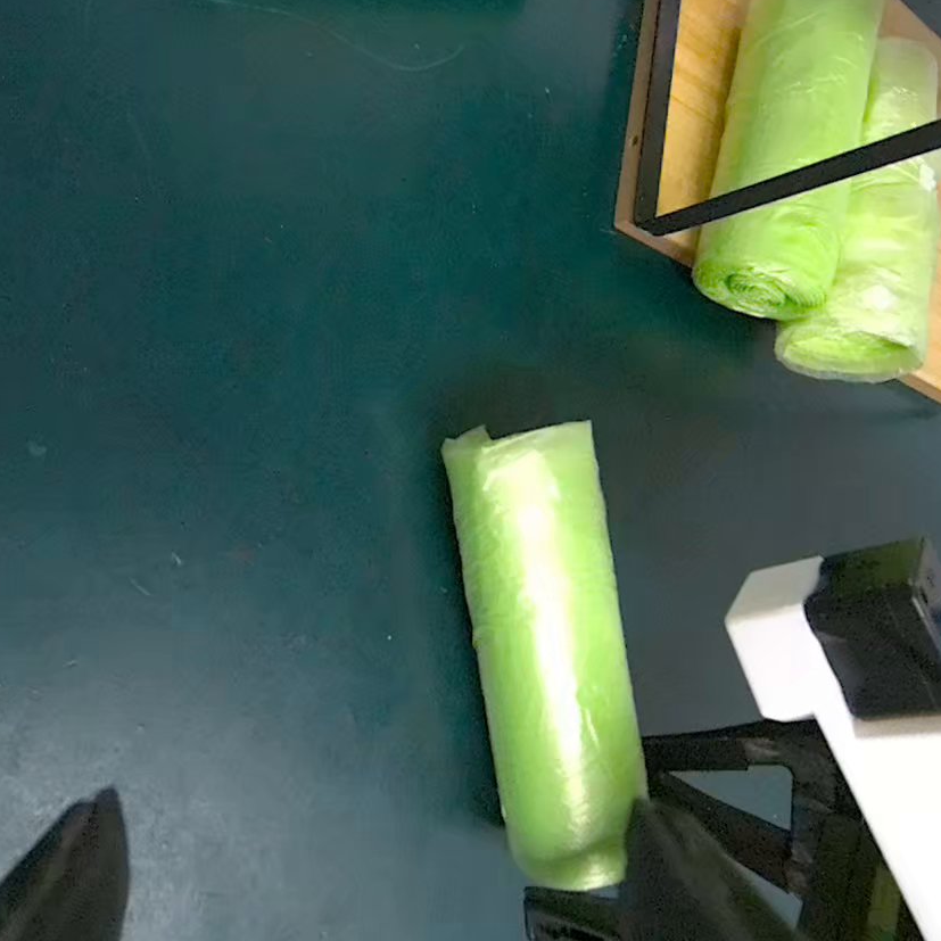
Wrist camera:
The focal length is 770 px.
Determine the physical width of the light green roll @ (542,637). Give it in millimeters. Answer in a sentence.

The true width of the light green roll @ (542,637) is 47 mm.

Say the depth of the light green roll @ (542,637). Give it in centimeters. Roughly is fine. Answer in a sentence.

The light green roll @ (542,637) lies at roughly 23 cm from the camera.

